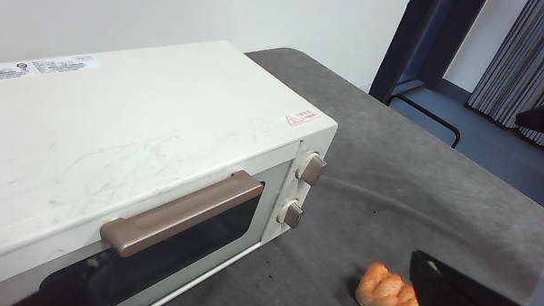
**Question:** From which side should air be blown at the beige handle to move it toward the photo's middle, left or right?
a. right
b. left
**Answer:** b. left

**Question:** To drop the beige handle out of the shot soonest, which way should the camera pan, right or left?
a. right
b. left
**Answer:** a. right

